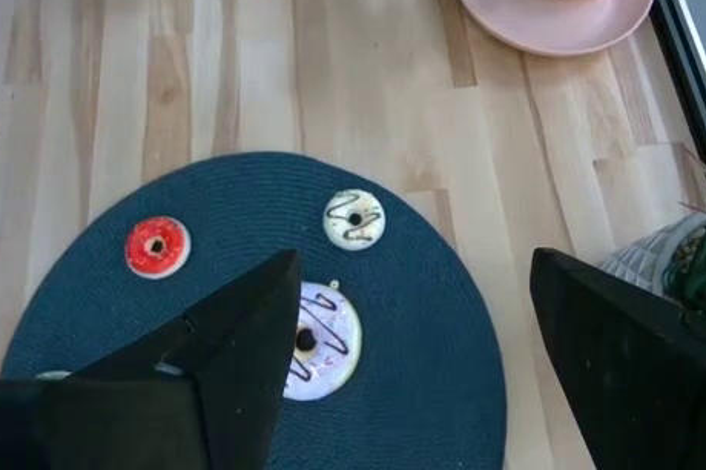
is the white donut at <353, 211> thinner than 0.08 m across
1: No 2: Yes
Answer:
2
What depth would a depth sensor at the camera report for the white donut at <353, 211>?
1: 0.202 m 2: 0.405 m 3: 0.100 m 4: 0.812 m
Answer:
2
